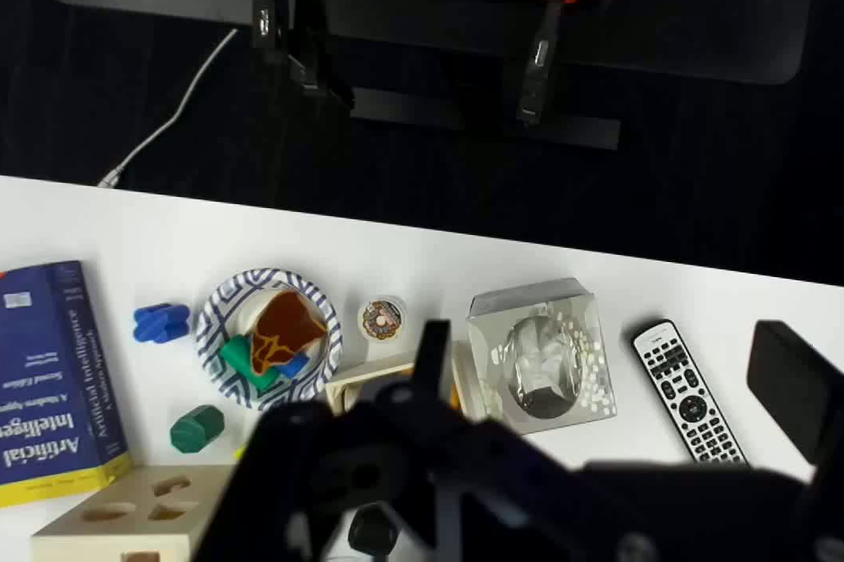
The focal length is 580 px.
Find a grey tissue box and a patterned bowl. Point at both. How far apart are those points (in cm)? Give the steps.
Grey tissue box: pixel (491, 348), depth ≈ 50.5 cm
Patterned bowl: pixel (208, 335), depth ≈ 60.9 cm
Difference in the image plane ≈ 29.7 cm
Depth difference = 60.9 - 50.5 = 10.4 cm
Straight-line distance = √(difference in the image plane² + depth difference²) = √(29.7² + 10.4²) = 31.5 cm
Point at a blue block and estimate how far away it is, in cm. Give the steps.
Location: (160, 323)
Edge pixels: (160, 344), (161, 304)
Span in pixels = √((161 - 160)² + (344 - 304)²) = 40 px
True span ≈ 4.1 cm
Depth = focal length × true span / span in pixels = 580 × 4.1 / 40 = 59.5 cm
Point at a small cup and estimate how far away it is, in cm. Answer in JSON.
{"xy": [383, 320], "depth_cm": 61.1}
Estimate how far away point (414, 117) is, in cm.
134.0
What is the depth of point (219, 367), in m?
0.611
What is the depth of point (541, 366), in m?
0.506
